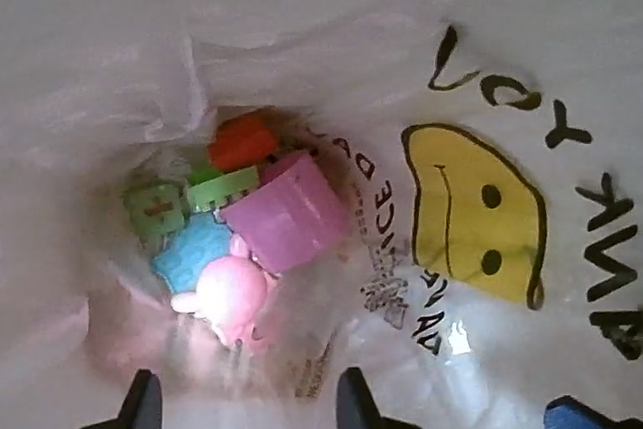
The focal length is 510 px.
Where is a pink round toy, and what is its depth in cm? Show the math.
Pixel: (229, 291)
Edges: (203, 269), (254, 321)
Size in the image = sqrt((254 - 203)^2 + (321 - 269)^2) = 73 px
Physical size ≈ 4.7 cm
Distance from the camera = focal length * physical size / size in the image = 510 * 4.7 / 73 = 32.8 cm
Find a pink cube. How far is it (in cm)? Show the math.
Pixel: (287, 213)
Edges: (251, 249), (329, 186)
Size in the image = sqrt((329 - 251)^2 + (249 - 186)^2) = 100 px
Physical size ≈ 6.1 cm
Distance from the camera = focal length * physical size / size in the image = 510 * 6.1 / 100 = 31.1 cm
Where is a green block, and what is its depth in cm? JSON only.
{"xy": [156, 209], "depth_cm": 32.0}
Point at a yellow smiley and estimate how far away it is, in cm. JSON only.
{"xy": [473, 217], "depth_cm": 19.7}
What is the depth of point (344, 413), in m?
0.109
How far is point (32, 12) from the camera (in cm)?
7.1
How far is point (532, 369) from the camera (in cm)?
17.0
